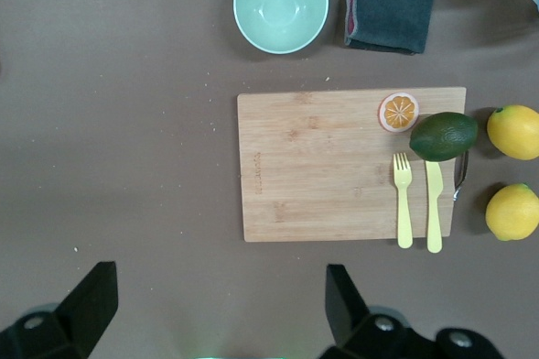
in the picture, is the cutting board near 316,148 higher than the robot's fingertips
Yes.

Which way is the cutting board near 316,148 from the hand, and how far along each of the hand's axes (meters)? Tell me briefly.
0.115 meters right, 0.009 meters up and 0.369 meters forward in the gripper frame.

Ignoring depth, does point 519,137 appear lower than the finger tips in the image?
No.

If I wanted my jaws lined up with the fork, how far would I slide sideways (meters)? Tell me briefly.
Approximately 0.246 meters right.

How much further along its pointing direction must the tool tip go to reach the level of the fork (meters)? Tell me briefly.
0.358 meters or so.

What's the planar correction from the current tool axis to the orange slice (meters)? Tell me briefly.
Roughly 0.231 meters right and 0.071 meters up.

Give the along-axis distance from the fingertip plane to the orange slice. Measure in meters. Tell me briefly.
Approx. 0.351 meters.

